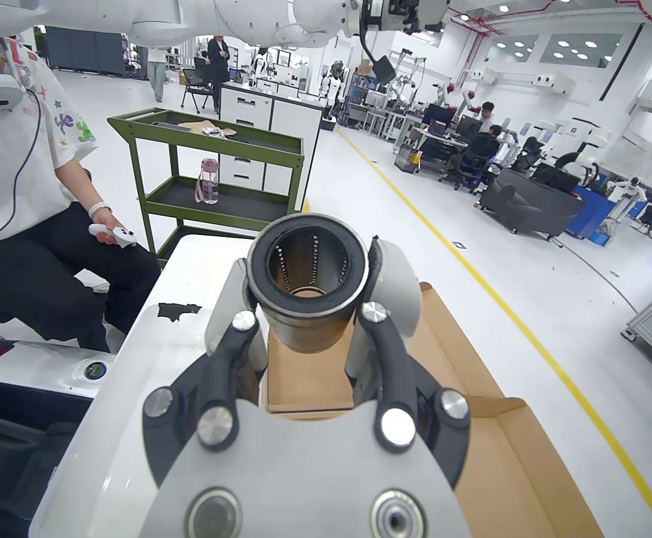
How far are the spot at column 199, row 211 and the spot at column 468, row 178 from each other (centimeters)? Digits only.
453.7
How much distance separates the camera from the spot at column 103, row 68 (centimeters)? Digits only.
438.4
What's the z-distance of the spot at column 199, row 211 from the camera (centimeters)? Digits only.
104.6
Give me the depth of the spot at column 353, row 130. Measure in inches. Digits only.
227.6
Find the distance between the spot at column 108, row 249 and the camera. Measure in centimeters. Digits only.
70.9
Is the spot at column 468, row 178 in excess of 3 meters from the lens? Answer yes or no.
Yes
